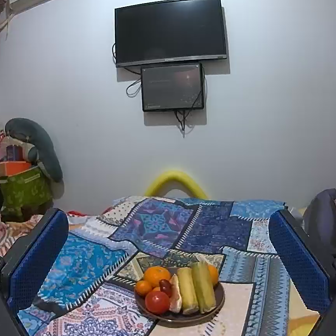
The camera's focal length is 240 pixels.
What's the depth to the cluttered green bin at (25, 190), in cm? 150.2 centimeters
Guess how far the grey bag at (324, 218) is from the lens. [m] 1.286 meters
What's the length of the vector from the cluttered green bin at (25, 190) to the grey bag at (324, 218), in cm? 203.7 centimeters
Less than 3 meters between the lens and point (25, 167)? yes
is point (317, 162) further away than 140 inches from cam no
